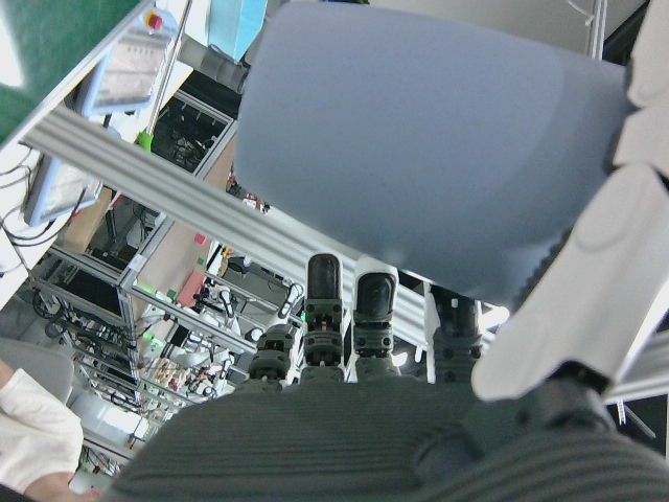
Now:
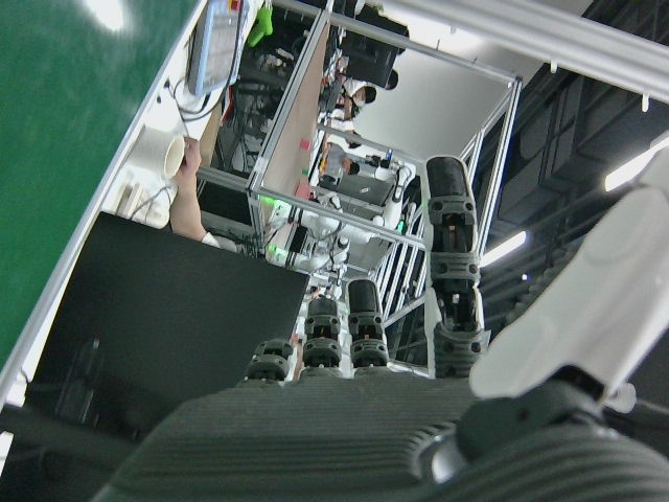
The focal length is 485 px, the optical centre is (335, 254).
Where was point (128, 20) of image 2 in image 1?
out of view
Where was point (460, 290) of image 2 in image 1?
moved
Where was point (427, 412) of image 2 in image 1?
on the gripper
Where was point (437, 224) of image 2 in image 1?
moved
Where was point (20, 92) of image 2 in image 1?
out of view
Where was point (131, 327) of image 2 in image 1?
out of view
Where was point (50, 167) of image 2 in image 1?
out of view
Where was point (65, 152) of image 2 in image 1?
out of view
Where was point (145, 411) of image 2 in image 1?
out of view
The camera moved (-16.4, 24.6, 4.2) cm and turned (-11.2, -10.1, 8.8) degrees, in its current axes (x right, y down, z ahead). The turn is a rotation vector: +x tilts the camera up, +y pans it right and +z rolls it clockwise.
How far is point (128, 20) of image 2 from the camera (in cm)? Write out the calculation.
Match in image 1: out of view, so can't triangulate
Estimated depth: about 27.9 cm
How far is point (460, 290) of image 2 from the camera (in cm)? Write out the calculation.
Match in image 1: it moved, so can't triangulate
Estimated depth: about 17.1 cm
